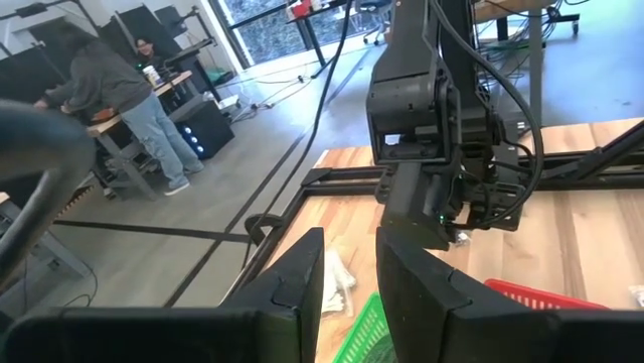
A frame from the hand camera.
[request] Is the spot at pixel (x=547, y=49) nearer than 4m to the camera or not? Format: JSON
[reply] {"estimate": true}
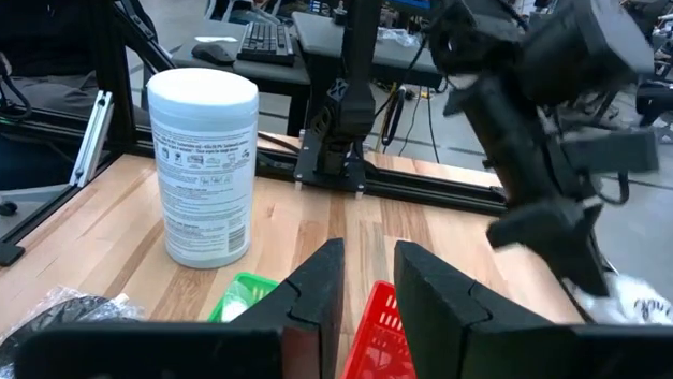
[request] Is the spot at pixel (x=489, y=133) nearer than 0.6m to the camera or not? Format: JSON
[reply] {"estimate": true}
